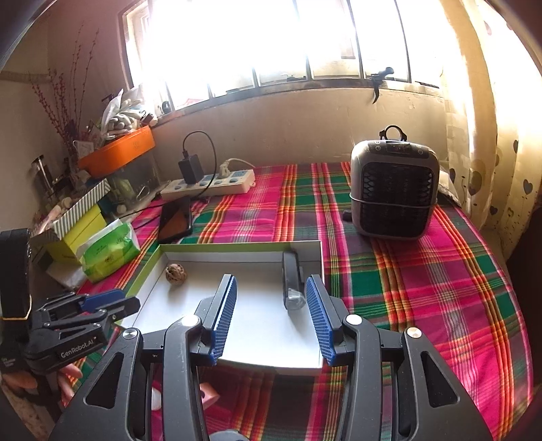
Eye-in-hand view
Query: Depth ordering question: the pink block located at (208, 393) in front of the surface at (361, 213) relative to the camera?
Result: yes
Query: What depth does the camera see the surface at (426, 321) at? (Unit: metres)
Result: Relative to the camera, the surface at (426, 321) sits at a depth of 0.158 m.
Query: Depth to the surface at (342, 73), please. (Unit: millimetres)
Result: The estimated depth of the surface at (342, 73) from the camera is 410 mm.
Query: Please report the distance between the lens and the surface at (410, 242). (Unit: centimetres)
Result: The surface at (410, 242) has a depth from the camera of 24.9 cm.
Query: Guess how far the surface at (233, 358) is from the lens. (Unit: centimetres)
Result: The depth of the surface at (233, 358) is 17.7 cm.
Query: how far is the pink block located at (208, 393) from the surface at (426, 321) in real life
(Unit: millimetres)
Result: The real-world distance between the surface at (426, 321) and the pink block located at (208, 393) is approximately 226 mm.
